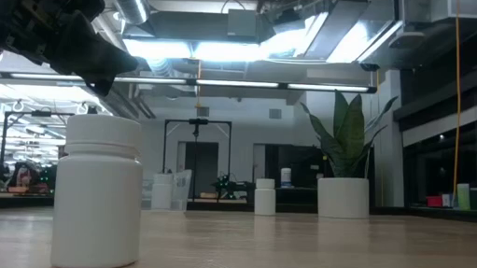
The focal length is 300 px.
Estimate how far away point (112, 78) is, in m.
0.446
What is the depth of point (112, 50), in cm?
34.4
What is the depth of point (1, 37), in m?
0.355
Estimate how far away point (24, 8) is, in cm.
28.9
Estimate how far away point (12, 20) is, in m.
0.272
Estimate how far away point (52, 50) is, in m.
0.357
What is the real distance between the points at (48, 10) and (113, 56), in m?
0.088
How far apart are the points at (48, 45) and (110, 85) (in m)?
0.118
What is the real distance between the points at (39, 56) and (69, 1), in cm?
7.3
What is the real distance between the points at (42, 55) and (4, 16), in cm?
7.2
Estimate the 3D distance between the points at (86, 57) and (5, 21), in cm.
8.0
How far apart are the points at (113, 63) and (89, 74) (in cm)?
4.4
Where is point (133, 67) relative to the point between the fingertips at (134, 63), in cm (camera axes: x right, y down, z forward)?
-0.2, 0.4, 0.1
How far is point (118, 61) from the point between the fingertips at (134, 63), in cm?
1.8
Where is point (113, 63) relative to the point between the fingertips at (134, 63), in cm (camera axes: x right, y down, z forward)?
-2.2, 0.2, -0.8
